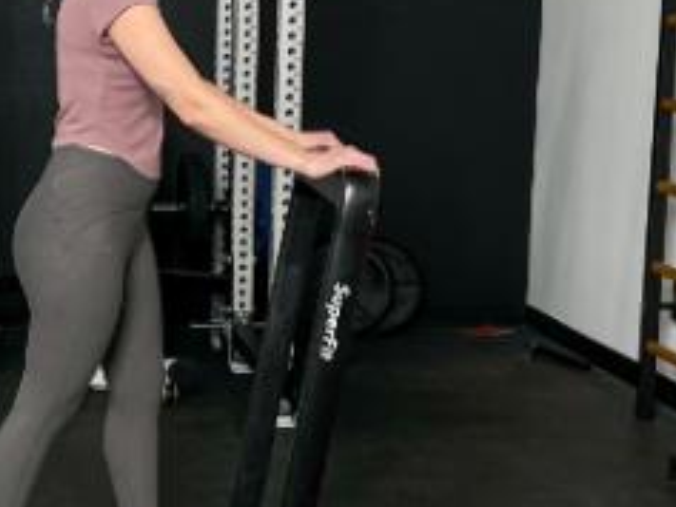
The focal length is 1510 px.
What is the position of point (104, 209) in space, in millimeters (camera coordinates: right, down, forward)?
(-393, -75, 2521)

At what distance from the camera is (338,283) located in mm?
2345

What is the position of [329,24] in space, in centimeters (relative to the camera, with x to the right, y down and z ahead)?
(-4, -87, 583)

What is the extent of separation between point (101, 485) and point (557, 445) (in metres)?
1.34

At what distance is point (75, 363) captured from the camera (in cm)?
255

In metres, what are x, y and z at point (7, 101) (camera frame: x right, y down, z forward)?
(-1.24, -0.58, 5.60)

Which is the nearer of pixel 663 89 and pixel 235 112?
pixel 235 112

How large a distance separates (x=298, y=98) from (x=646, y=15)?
1.27 metres

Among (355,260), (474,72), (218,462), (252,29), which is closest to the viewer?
(355,260)

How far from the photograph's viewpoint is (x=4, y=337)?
17.9 feet

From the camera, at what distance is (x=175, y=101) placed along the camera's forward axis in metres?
2.42

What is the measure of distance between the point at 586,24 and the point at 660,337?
4.20 feet

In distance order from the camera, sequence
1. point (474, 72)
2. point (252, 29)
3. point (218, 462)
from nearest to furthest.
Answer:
point (218, 462) → point (252, 29) → point (474, 72)

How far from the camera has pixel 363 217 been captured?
230cm

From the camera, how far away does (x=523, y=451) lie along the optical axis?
14.2ft

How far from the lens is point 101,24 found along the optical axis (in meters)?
2.44

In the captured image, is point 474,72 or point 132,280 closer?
point 132,280

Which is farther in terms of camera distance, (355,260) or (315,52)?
(315,52)

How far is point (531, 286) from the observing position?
6061 mm

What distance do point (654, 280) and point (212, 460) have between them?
1.46 metres

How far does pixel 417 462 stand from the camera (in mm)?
4164

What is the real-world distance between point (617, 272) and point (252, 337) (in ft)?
4.12

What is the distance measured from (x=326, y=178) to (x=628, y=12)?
3098 mm
